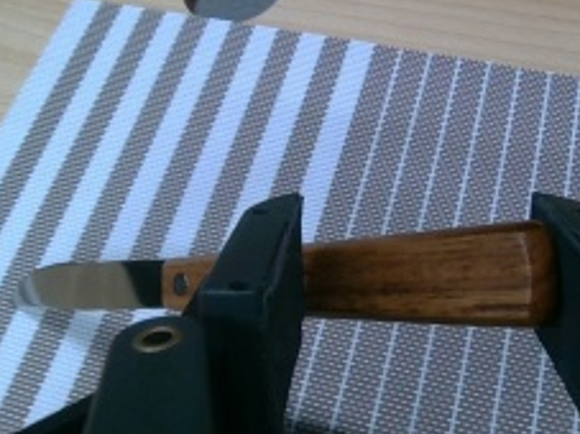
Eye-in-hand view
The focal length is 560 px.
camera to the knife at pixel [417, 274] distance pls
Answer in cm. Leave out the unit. 9.3
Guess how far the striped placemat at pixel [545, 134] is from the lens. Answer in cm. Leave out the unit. 21.0
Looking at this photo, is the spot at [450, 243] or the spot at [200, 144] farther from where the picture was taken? spot at [200, 144]
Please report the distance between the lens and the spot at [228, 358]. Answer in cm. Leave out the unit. 7.5
